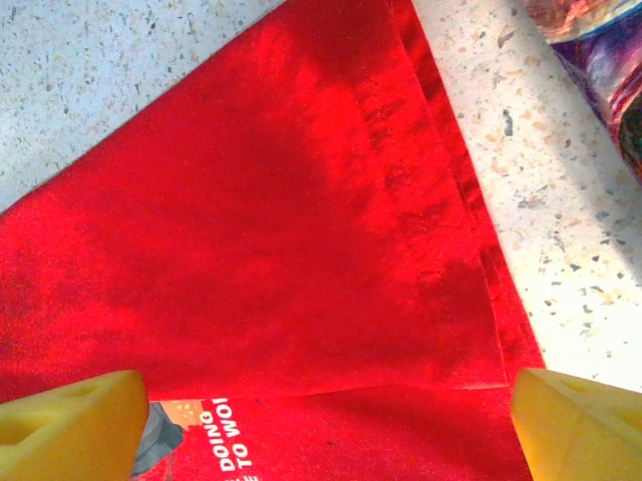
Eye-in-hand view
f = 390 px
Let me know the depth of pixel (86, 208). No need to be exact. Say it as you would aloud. Twenty-one centimetres
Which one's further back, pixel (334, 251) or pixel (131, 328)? Pixel (131, 328)
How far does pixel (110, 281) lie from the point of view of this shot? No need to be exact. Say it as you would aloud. Twenty-one centimetres
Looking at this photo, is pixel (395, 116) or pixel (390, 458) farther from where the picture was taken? Pixel (390, 458)
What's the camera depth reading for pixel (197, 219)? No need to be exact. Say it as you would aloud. Eighteen centimetres
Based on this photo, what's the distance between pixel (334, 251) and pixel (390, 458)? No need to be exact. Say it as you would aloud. Nine centimetres
